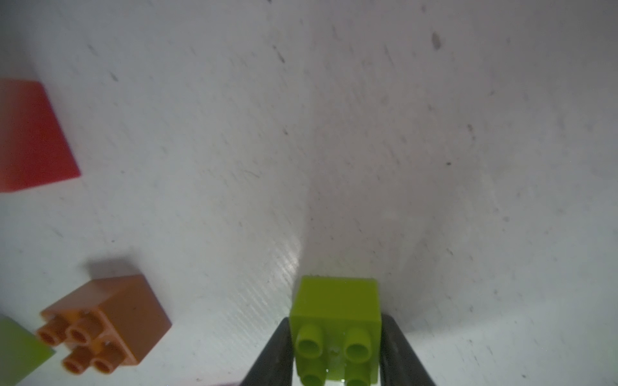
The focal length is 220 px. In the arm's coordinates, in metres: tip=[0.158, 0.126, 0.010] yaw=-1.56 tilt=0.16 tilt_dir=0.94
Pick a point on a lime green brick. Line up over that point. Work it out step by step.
Lime green brick: at (334, 301)
Where the gripper would land: (330, 324)
Error right in the picture ≈ 0.001 m
Error up in the picture ≈ 0.023 m
Picture right, in the arm's axes = (cos(yaw), sin(yaw)) = (cos(-1.56), sin(-1.56)) = (0.011, -1.000)
Picture up, in the arm's axes = (-sin(yaw), cos(yaw)) = (1.000, 0.011)
Move = error right × picture right + error up × picture up = 0.001 × (0.011, -1.000) + 0.023 × (1.000, 0.011) = (0.023, -0.001) m
Target = tip + move = (0.158, 0.126) + (0.023, -0.001) = (0.181, 0.125) m
Length of the move = √(0.023² + (-0.001)²) = 0.023 m
Already lined up (within 0.02 m)? 0.023 ≥ 0.02, so no
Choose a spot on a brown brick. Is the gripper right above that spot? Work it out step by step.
Brown brick: at (110, 321)
Where the gripper would land: (330, 324)
Error right in the picture ≈ -0.085 m
Error up in the picture ≈ 0.010 m
Picture right, in the arm's axes = (cos(yaw), sin(yaw)) = (cos(-1.56), sin(-1.56)) = (0.011, -1.000)
Picture up, in the arm's axes = (-sin(yaw), cos(yaw)) = (1.000, 0.011)
Move = error right × picture right + error up × picture up = -0.085 × (0.011, -1.000) + 0.010 × (1.000, 0.011) = (0.009, 0.085) m
Target = tip + move = (0.158, 0.126) + (0.009, 0.085) = (0.167, 0.211) m
Length of the move = √(0.009² + 0.085²) = 0.085 m
Lined up (within 0.02 m)? 0.085 ≥ 0.02, so no
